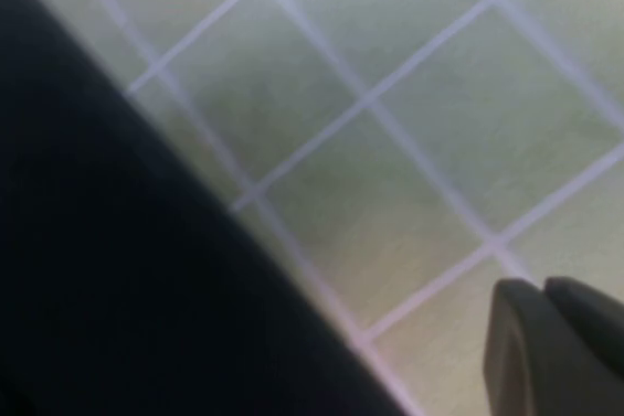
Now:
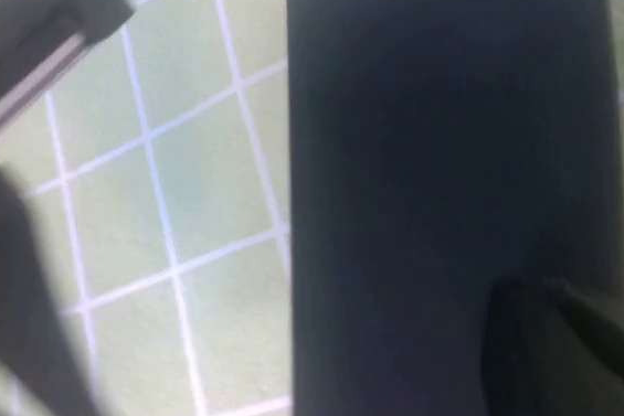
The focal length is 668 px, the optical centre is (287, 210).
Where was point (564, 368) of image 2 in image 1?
on the gripper
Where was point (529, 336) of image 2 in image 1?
on the gripper
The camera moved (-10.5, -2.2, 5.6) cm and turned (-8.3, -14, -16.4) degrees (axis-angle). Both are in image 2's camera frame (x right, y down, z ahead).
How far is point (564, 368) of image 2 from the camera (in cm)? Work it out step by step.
Same point in image 1: it moves with the camera, so can't triangulate
Estimated depth ≈ 6.9 cm
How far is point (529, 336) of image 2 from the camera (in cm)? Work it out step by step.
Same point in image 1: it moves with the camera, so can't triangulate
Estimated depth ≈ 8.5 cm
